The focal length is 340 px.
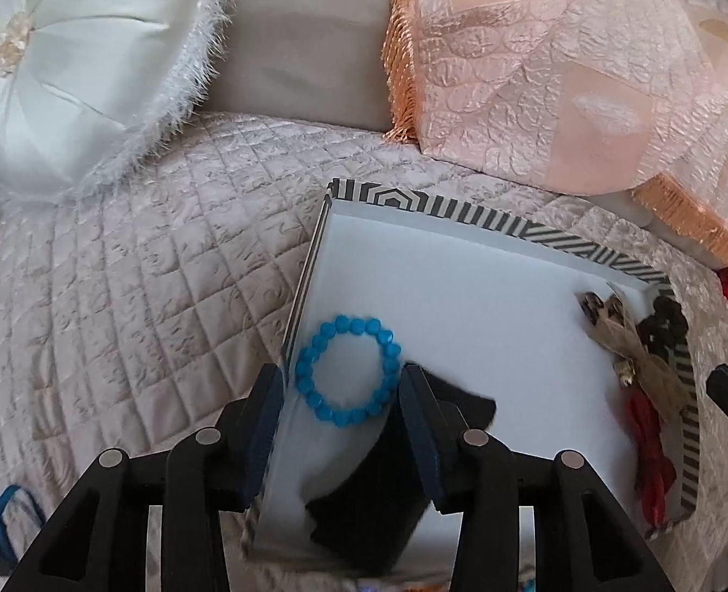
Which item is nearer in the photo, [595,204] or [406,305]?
[406,305]

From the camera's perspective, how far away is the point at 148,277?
204 mm

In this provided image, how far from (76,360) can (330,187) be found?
214mm

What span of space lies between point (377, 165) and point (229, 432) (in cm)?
27.0

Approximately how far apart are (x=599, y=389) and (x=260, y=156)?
1.137 ft

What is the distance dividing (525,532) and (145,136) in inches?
15.48

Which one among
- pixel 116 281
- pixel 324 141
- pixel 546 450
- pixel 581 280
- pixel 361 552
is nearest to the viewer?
pixel 361 552

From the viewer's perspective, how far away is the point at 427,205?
0.737 feet

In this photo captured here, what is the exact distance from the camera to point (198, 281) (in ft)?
0.688

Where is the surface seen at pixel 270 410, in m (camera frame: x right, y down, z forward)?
(-0.028, 0.035, 0.096)

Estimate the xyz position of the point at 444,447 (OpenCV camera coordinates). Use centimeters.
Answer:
(2.0, 3.7, 7.6)

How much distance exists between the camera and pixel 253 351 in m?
0.193

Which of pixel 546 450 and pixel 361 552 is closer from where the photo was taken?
pixel 361 552

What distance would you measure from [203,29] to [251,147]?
0.130 metres

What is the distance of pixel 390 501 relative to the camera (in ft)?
0.423

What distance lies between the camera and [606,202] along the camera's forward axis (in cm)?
30.9

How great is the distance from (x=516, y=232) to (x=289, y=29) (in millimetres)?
291

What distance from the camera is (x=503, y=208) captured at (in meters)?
0.285

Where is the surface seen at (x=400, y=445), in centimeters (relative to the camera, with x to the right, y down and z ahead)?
(1.8, 6.8, 14.3)

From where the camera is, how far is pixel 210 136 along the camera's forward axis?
0.964ft

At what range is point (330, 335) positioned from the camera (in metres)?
0.193

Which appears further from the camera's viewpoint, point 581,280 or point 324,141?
point 324,141

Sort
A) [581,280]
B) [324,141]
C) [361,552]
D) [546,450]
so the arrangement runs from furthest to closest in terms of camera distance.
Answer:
[324,141] > [581,280] > [546,450] > [361,552]
